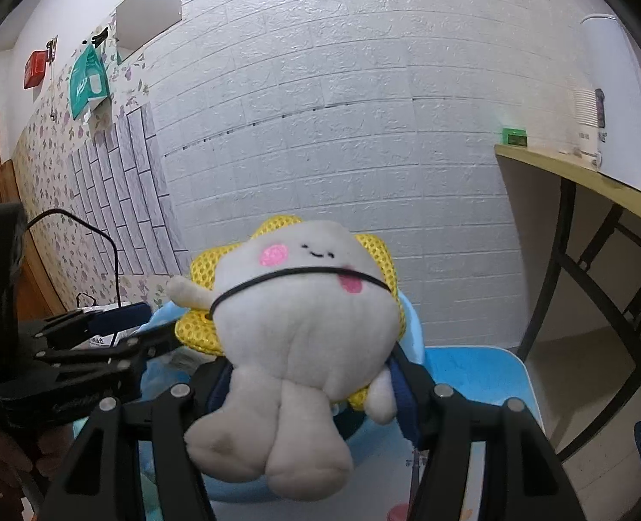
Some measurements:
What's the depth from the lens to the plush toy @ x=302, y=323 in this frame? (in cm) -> 8.2
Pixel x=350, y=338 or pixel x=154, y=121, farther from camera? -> pixel x=154, y=121
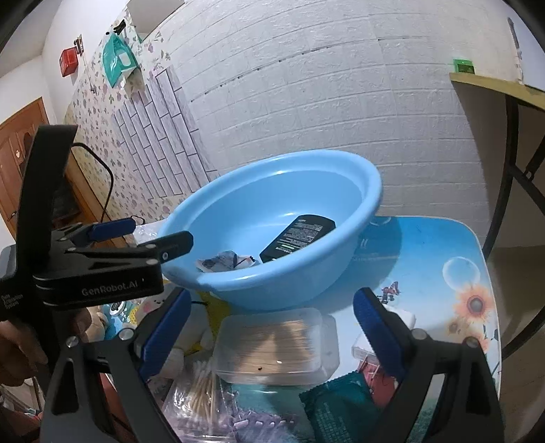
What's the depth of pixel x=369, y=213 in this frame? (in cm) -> 14.0
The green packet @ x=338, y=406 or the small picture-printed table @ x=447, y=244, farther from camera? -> small picture-printed table
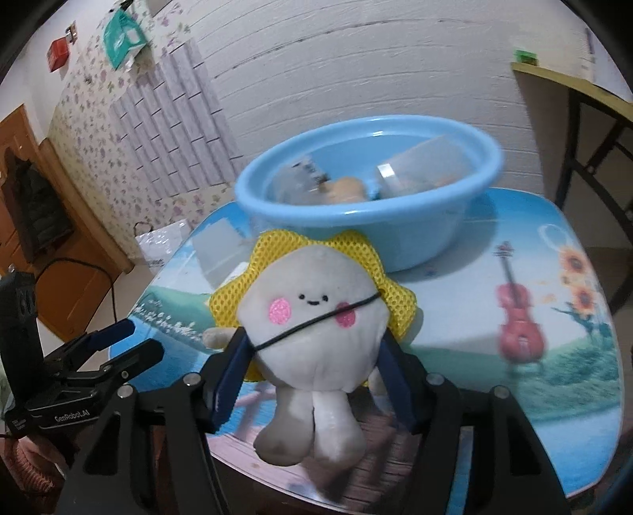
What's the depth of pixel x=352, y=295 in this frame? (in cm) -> 11.4
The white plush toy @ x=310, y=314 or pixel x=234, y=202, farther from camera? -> pixel x=234, y=202
